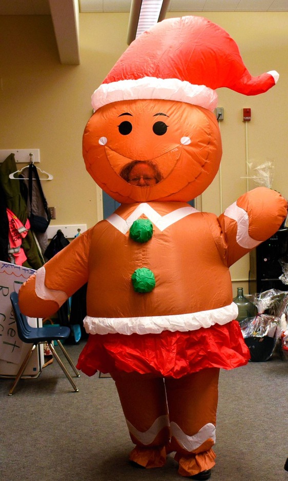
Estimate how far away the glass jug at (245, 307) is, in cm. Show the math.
Edges: (238, 287), (243, 320)
Real span ≈ 30.5 cm
Apparent span = √((243 - 238)² + (320 - 287)²) = 33 px
Focal length ≈ 490 px
Distance = focal length · real span / apparent span = 490 · 30.5 / 33 = 452.9 cm
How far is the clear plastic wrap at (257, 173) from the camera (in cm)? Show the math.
Edges: (241, 177), (273, 177)
Real span ≈ 31.8 cm
Apparent span = 273 - 241 = 32 px
Distance = focal length · real span / apparent span = 490 · 31.8 / 32 = 486.9 cm
